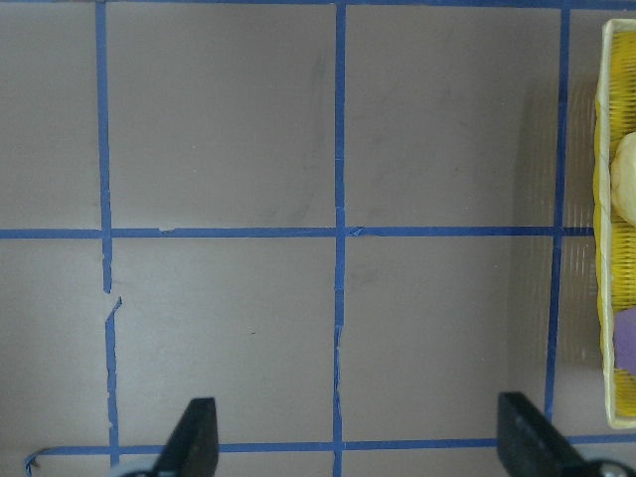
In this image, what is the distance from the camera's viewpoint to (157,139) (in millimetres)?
472

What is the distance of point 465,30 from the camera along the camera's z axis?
0.474 metres

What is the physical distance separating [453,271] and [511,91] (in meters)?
0.198

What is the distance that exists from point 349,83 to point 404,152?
0.091 m

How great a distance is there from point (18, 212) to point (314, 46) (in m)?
0.349

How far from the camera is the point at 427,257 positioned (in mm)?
495

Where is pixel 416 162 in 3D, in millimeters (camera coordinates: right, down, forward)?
(102, -82, 485)

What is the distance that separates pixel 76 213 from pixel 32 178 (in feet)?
0.182

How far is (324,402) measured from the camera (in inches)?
19.89

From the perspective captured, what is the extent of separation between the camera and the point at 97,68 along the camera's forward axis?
1.521ft

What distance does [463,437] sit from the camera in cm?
51.5

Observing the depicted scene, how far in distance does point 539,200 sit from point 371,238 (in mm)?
185

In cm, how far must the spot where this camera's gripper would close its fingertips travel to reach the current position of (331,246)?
33.3

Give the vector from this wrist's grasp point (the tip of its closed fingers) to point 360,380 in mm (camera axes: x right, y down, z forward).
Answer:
(33, 95, 344)

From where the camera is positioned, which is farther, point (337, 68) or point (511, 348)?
point (511, 348)

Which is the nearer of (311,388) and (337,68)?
(337,68)

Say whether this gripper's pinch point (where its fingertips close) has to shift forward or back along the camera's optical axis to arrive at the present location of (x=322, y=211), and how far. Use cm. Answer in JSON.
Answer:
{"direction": "forward", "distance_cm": 32.5}

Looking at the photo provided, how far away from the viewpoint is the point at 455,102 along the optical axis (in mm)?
481

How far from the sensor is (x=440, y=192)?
1.604ft

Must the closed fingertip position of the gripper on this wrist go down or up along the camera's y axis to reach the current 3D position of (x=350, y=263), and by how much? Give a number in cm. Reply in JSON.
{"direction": "up", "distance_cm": 3.2}

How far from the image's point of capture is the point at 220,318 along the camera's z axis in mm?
492

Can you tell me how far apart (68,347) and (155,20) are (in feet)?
1.150

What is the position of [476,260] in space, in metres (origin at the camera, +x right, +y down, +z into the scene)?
(0.169, 0.022, 0.497)

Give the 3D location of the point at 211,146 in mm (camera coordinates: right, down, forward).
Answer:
(-111, -96, 475)
